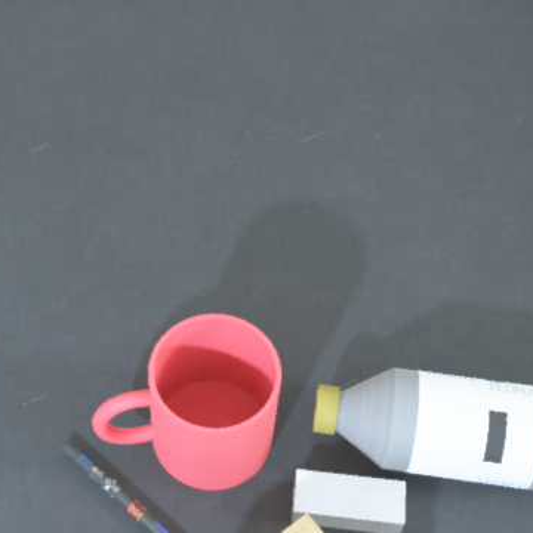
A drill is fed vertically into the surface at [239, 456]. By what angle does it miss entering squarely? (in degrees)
approx. 90 degrees

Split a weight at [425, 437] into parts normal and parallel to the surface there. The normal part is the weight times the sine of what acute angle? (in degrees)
approx. 49 degrees

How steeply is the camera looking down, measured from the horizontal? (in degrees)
approx. 58 degrees

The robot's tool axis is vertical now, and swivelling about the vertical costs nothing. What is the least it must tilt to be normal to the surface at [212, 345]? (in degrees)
approx. 90 degrees

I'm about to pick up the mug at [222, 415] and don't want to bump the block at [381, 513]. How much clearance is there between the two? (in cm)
approx. 2.3 cm

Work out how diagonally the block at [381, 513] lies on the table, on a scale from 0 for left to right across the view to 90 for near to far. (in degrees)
approx. 5 degrees

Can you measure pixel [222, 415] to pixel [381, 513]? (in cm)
approx. 12.1 cm

